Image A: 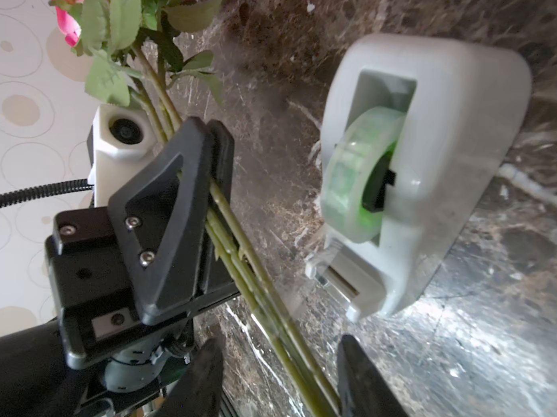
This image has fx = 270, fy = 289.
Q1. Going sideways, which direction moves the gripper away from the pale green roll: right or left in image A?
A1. left

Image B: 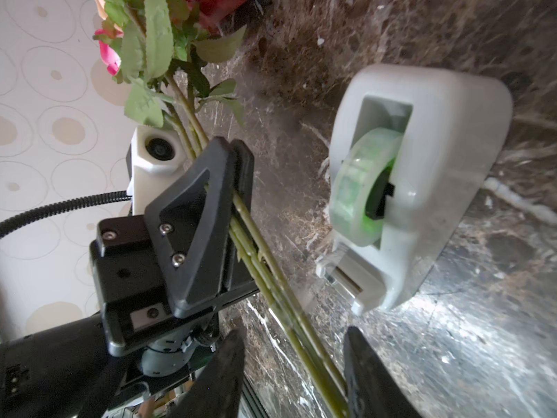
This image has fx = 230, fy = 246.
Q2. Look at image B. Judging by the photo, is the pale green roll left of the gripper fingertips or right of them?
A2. right

